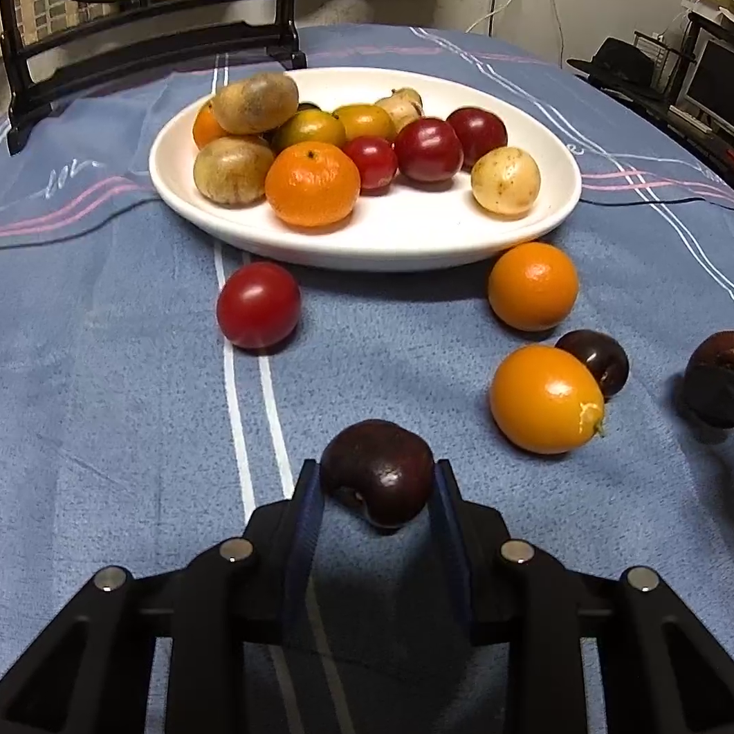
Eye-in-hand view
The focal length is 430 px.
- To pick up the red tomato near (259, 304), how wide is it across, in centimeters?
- Roughly 3.1 centimeters.
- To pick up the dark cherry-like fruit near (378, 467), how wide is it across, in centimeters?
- Roughly 3.0 centimeters.
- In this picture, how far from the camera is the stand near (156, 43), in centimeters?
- Roughly 34.4 centimeters.
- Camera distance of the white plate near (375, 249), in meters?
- Roughly 0.149 meters.
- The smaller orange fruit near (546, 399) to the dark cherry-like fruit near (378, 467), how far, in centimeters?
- Roughly 5.5 centimeters.
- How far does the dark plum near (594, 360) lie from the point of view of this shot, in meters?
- Roughly 0.140 meters.
